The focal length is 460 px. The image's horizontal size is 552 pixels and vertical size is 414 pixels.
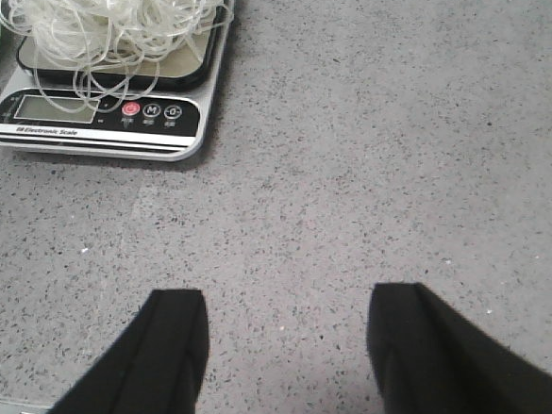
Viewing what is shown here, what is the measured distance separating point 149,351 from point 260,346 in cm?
17.8

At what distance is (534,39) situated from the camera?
1.258ft

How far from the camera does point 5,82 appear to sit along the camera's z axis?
365 millimetres

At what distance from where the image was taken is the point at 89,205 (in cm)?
30.4

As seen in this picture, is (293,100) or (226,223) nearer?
(226,223)

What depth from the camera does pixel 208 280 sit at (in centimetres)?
27.5

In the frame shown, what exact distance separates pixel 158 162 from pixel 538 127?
0.884 ft

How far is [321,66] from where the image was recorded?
1.213ft

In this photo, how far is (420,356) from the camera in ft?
0.28

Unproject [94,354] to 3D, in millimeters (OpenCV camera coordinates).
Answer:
(-97, 79, 254)

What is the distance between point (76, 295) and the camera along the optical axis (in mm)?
272

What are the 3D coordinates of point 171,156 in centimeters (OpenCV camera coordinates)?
(-6.7, -3.3, 29.8)

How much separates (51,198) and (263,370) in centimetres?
17.8

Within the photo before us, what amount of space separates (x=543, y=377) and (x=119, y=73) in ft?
1.02

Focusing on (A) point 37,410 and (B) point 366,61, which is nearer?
(A) point 37,410

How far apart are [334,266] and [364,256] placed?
20 mm

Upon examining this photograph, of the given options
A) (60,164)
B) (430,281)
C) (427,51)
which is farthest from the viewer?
(427,51)

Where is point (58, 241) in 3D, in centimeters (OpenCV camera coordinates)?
(-13.5, 2.1, 29.0)

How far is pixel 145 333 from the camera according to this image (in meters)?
0.09

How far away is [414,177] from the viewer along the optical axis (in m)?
0.31

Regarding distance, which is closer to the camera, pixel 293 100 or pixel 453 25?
pixel 293 100

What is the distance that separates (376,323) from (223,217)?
205 millimetres

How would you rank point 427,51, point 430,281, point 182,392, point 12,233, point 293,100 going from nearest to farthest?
point 182,392
point 430,281
point 12,233
point 293,100
point 427,51
